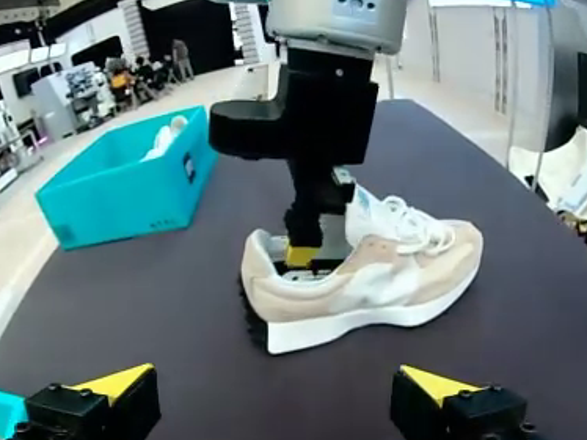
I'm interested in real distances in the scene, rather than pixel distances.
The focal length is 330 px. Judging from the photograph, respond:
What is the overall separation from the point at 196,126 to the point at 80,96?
7465 mm

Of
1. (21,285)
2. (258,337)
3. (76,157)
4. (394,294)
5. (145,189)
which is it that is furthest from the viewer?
(21,285)

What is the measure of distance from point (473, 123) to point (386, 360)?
3.573 m

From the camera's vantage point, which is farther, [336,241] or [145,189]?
[145,189]

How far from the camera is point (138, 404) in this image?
0.260 feet

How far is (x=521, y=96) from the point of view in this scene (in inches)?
105.42

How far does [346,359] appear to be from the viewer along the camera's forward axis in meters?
0.311

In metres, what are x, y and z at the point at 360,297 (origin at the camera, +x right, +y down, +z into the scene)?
(0.062, 0.071, 0.295)

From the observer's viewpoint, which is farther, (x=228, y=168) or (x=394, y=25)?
(x=228, y=168)

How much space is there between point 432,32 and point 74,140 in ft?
22.587

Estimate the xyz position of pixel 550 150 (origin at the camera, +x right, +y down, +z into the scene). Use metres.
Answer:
(1.590, -0.466, 1.574)

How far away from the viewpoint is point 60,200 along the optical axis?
19.85 inches

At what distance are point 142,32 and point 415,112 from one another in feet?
26.236

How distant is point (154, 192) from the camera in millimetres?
521

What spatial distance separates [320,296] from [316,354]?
7.8 centimetres

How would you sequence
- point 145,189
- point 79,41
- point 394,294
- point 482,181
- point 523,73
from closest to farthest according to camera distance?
point 394,294
point 145,189
point 482,181
point 523,73
point 79,41

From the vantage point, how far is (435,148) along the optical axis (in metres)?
0.707

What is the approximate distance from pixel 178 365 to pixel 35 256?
272.0cm

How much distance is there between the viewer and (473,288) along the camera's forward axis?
35.9 cm

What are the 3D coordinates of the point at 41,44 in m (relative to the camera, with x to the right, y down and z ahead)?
(-6.148, -4.573, 5.639)

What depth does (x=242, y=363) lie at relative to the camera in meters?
0.321

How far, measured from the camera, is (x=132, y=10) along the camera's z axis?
6.137m
